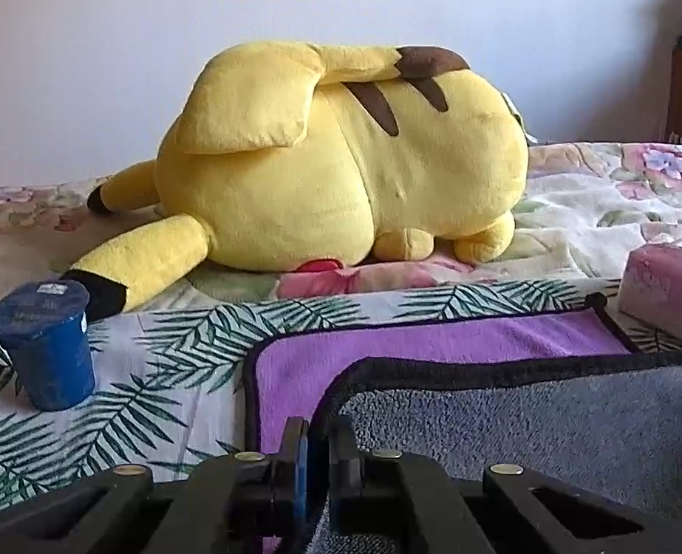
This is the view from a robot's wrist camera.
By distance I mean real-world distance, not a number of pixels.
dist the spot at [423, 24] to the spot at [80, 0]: 90 centimeters.
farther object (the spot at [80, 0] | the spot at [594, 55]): The spot at [594, 55].
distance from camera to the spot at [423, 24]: 135 centimeters.
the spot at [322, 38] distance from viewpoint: 133 centimeters.
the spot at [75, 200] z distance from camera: 66 centimeters.
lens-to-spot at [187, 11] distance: 125 centimeters.
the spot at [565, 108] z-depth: 150 centimeters.
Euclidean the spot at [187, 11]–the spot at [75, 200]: 83 centimeters.
